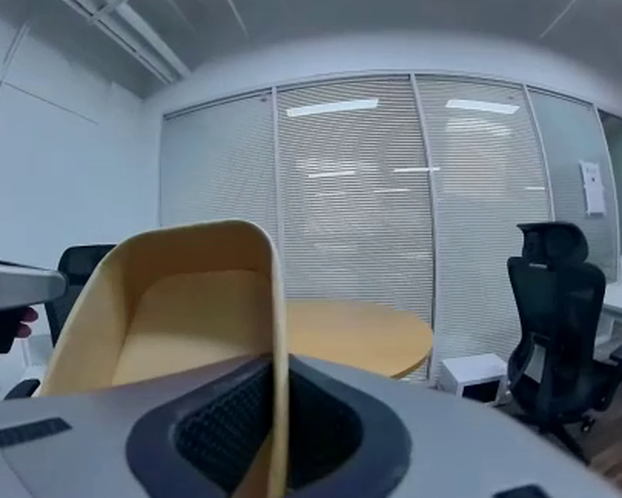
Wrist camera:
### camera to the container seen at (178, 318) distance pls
0.14 m.

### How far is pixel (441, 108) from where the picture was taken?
1.53 m.

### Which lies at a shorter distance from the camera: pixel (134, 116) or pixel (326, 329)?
Pixel (326, 329).

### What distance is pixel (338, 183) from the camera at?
1.62 m.

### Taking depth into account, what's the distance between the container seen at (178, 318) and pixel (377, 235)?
1.57 m.

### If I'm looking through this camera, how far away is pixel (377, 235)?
1.60 m.

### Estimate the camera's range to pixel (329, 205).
1.63 m.

